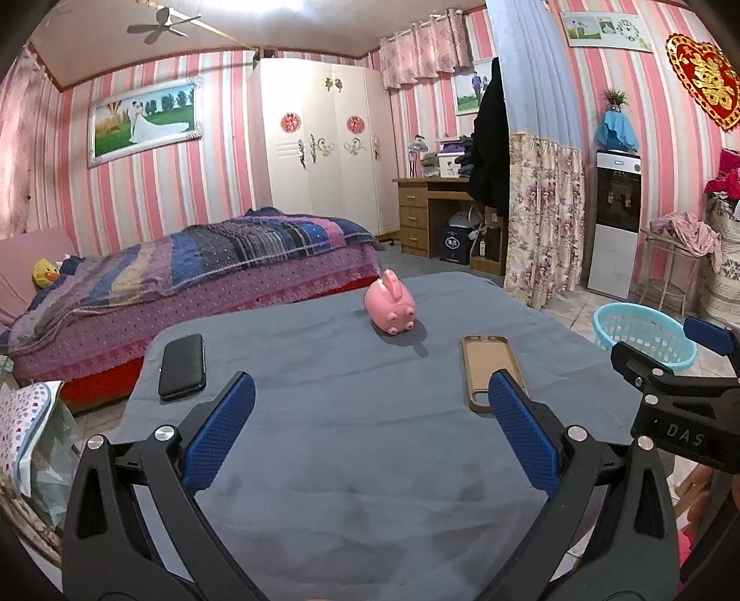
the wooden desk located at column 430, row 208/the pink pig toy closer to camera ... pink pig toy
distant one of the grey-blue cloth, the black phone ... black phone
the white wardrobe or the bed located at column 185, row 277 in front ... bed
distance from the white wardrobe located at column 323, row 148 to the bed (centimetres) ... 215.1
